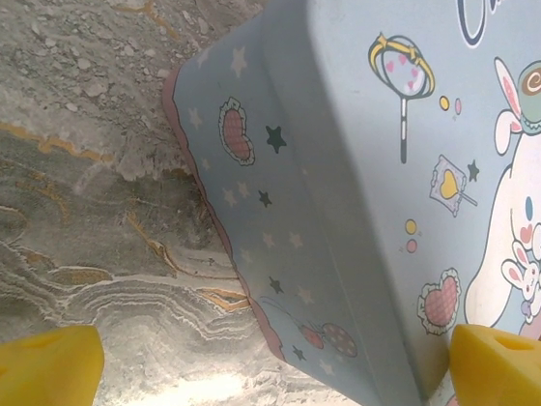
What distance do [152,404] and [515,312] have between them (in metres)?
0.12

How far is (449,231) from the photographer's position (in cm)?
9.1

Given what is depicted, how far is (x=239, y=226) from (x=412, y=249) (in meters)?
0.06

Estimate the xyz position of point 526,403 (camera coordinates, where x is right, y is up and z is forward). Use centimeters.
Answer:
(4.5, -3.5, 6.7)

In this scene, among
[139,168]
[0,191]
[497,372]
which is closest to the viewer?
[497,372]

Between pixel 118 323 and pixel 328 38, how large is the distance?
3.98 inches

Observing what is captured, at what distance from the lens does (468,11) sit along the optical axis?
89 mm

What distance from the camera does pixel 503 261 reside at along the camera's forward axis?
110 millimetres

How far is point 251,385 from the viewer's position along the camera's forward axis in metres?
0.15

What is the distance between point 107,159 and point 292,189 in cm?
6.0

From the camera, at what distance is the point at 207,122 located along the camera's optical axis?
10.5 cm

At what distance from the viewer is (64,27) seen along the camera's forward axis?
0.342 ft

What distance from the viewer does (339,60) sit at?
66 mm

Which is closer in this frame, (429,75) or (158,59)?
(429,75)

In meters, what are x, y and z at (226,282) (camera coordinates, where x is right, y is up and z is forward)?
(-0.016, -0.029, 0.140)

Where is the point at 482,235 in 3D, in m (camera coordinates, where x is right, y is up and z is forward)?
(0.056, -0.009, 0.102)

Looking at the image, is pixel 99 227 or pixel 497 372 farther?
pixel 99 227

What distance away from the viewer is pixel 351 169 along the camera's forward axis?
0.237 feet

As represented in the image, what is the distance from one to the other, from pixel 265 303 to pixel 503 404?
0.08 metres

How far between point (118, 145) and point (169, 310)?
0.185ft

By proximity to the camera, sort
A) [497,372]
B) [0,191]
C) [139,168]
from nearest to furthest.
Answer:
[497,372]
[0,191]
[139,168]

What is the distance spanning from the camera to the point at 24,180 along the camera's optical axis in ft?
0.33
